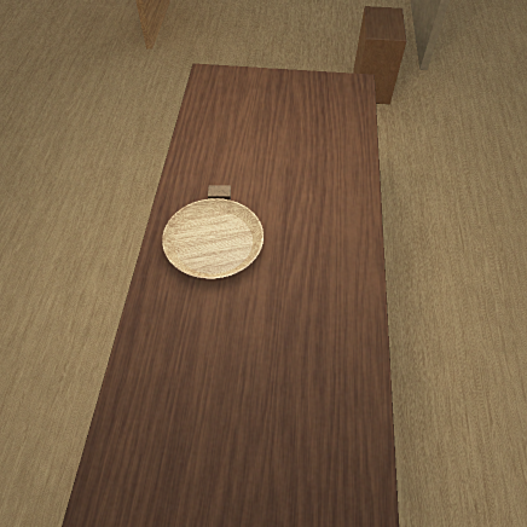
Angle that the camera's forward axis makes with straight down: 35°
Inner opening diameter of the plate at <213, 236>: 21.7 cm
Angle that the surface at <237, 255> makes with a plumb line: 89°
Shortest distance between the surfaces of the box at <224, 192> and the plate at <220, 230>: 1.9 cm
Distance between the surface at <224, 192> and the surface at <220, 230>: 10.7 cm
